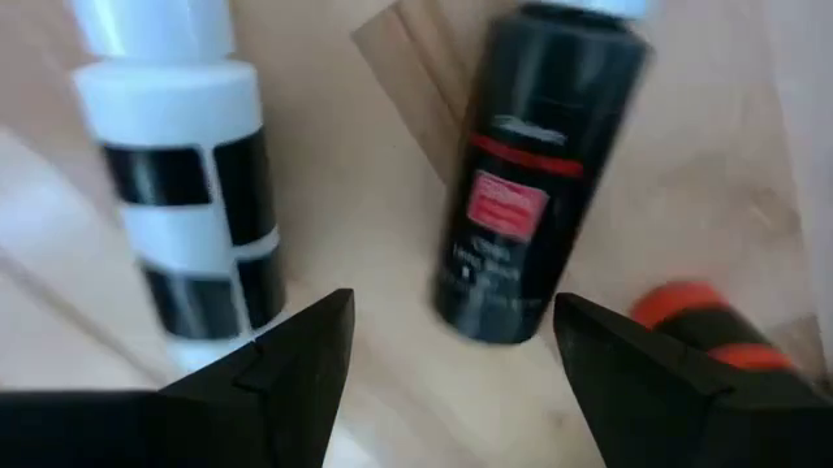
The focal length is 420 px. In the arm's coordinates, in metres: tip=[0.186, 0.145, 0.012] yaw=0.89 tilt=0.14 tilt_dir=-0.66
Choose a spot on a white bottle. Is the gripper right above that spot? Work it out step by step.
White bottle: pixel (182, 169)
Spot straight below the gripper: (458, 307)
Gap right in the image ~ -0.058 m
Gap up in the image ~ 0.039 m
Image right, in the arm's axes = (cos(yaw), sin(yaw)) = (cos(0.89), sin(0.89)) = (0.629, 0.777)
Image up, in the arm's axes = (-sin(yaw), cos(yaw)) = (-0.777, 0.629)
Move = gap right * image right + gap up * image up = -0.058 * (0.629, 0.777) + 0.039 * (-0.777, 0.629) = (-0.067, -0.021) m
Goal = tip + move = (0.186, 0.145) + (-0.067, -0.021) = (0.119, 0.124) m
Length of the move = sqrt((-0.067)**2 + (-0.021)**2) = 0.070 m
Lined up (within 0.02 m)? 0.070 >= 0.02, so no
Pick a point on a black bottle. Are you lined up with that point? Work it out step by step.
Black bottle: pixel (540, 182)
Spot straight below the gripper: (458, 307)
Gap right in the image ~ 0.015 m
Gap up in the image ~ 0.035 m
Image right, in the arm's axes = (cos(yaw), sin(yaw)) = (cos(0.89), sin(0.89)) = (0.629, 0.777)
Image up, in the arm's axes = (-sin(yaw), cos(yaw)) = (-0.777, 0.629)
Move = gap right * image right + gap up * image up = 0.015 * (0.629, 0.777) + 0.035 * (-0.777, 0.629) = (-0.018, 0.034) m
Goal = tip + move = (0.186, 0.145) + (-0.018, 0.034) = (0.168, 0.179) m
Length of the move = sqrt((-0.018)**2 + 0.034**2) = 0.038 m
Lined up (within 0.02 m)? 0.038 >= 0.02, so no
